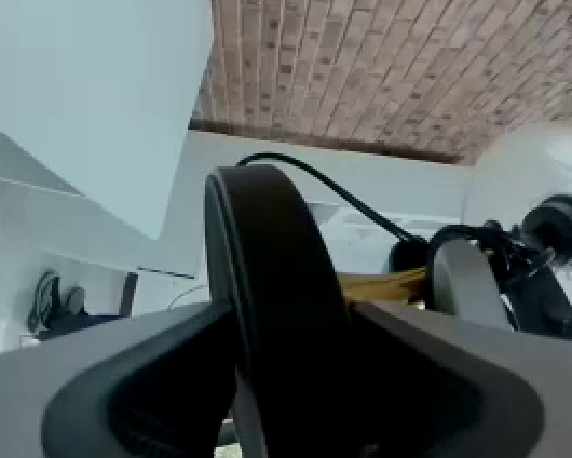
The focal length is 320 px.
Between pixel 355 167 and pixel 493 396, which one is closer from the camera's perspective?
pixel 493 396

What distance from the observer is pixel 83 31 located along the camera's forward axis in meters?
0.29

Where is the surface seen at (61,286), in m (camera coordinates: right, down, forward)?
(-1.104, 0.329, 1.490)

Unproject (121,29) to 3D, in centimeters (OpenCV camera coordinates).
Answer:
(-23.3, -26.4, 36.6)

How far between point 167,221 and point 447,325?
123.1 cm

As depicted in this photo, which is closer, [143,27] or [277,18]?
[143,27]

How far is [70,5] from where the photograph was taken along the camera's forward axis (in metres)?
0.25

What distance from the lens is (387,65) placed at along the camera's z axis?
89.4 cm

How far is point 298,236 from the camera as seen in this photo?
105 millimetres

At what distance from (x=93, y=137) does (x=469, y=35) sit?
36.85 inches

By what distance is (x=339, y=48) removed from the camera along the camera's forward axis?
2.783 feet

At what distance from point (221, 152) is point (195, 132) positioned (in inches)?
5.97

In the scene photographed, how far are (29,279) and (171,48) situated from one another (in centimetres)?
130.5

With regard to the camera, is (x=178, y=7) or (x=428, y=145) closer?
(x=178, y=7)

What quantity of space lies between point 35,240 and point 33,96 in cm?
117.6

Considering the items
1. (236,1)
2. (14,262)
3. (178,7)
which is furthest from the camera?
(14,262)

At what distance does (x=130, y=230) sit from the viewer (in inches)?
46.80

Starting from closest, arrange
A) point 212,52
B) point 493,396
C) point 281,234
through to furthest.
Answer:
point 493,396 < point 281,234 < point 212,52

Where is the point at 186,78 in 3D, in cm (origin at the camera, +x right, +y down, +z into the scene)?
(-24.2, -34.8, 70.0)

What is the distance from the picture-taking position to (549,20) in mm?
604

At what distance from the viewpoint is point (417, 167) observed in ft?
4.54

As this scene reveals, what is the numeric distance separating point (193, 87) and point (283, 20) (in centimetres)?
31.3

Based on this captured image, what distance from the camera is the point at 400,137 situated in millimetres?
1326
